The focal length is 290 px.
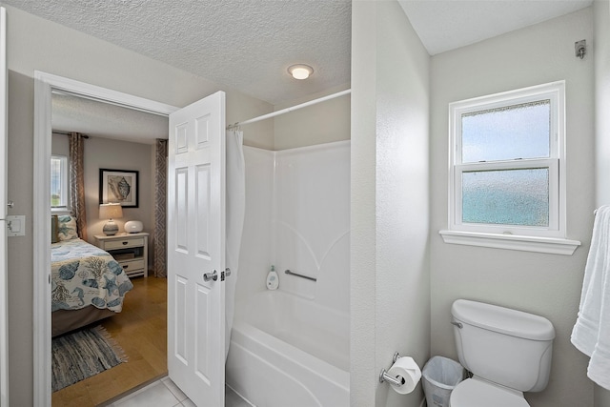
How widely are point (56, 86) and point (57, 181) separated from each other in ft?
12.8

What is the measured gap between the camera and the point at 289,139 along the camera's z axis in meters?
2.82

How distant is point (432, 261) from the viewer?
78.4 inches

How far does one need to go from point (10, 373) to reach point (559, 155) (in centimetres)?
318

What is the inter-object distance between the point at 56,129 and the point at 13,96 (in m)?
3.61

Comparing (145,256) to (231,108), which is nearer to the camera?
(231,108)

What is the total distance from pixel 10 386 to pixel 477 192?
2.89 metres

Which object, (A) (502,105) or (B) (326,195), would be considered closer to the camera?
(A) (502,105)

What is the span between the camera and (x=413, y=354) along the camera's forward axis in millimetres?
1671

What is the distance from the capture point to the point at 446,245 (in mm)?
1935

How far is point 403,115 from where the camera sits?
1521mm

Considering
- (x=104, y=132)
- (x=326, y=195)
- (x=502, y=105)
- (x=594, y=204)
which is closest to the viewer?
(x=594, y=204)

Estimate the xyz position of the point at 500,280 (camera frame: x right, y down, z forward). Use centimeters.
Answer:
(119, 47, 174)

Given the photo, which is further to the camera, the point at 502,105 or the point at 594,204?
the point at 502,105

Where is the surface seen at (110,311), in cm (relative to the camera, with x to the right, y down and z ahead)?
(-212, 117, 312)

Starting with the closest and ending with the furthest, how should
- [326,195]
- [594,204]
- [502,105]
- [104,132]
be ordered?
1. [594,204]
2. [502,105]
3. [326,195]
4. [104,132]

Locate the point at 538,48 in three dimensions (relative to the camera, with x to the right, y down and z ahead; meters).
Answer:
(1.33, -0.89, 1.64)

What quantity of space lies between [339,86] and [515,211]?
159 centimetres

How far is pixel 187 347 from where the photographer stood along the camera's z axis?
204 centimetres

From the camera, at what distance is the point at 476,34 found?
175 centimetres

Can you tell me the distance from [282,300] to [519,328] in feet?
6.03

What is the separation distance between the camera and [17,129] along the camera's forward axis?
1504 millimetres

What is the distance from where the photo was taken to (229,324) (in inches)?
81.7
